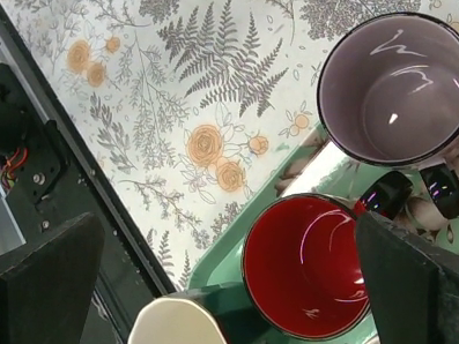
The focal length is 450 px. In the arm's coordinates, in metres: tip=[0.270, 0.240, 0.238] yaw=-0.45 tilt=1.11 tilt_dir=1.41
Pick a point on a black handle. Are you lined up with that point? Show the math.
Black handle: pixel (443, 185)
Going straight down, the gripper lands at: (379, 231)
Error right in the picture ≈ 0.054 m
Error up in the picture ≈ 0.023 m
Picture right, in the arm's axes = (cos(yaw), sin(yaw)) = (cos(-0.45), sin(-0.45)) = (0.900, -0.435)
Picture up, in the arm's axes = (-sin(yaw), cos(yaw)) = (0.435, 0.900)
Move = error right × picture right + error up × picture up = 0.054 × (0.900, -0.435) + 0.023 × (0.435, 0.900) = (0.059, -0.003) m
New position = tip + move = (0.270, 0.240) + (0.059, -0.003) = (0.329, 0.237) m
Distance to move = √(0.059² + (-0.003)²) = 0.059 m
Lined up (within 0.02 m)? 0.059 ≥ 0.02, so no
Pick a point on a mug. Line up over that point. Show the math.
Mug: pixel (397, 89)
Going straight down, the gripper lands at: (379, 231)
Error right in the picture ≈ 0.023 m
Error up in the picture ≈ 0.102 m
Picture right, in the arm's axes = (cos(yaw), sin(yaw)) = (cos(-0.45), sin(-0.45)) = (0.900, -0.435)
Picture up, in the arm's axes = (-sin(yaw), cos(yaw)) = (0.435, 0.900)
Move = error right × picture right + error up × picture up = 0.023 × (0.900, -0.435) + 0.102 × (0.435, 0.900) = (0.065, 0.082) m
New position = tip + move = (0.270, 0.240) + (0.065, 0.082) = (0.335, 0.322) m
Distance to move = √(0.065² + 0.082²) = 0.105 m
Lined up to begin with (within 0.02 m)? 0.105 ≥ 0.02, so no
